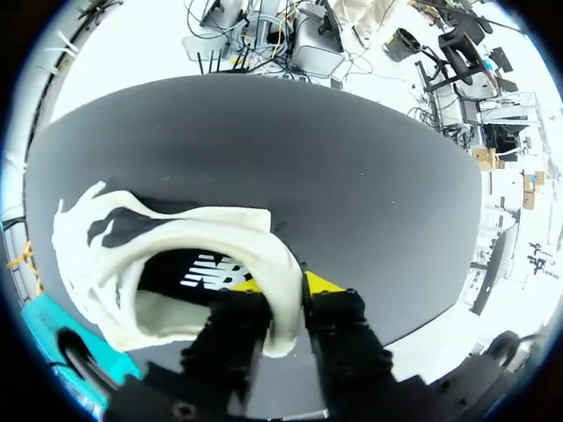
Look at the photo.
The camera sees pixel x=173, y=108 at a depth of 149 mm.
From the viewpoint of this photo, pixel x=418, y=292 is 240 mm away.
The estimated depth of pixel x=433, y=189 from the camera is 223 mm.
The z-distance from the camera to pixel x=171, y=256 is 133 mm.
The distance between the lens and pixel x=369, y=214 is 200 mm.
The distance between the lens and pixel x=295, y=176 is 180 mm.
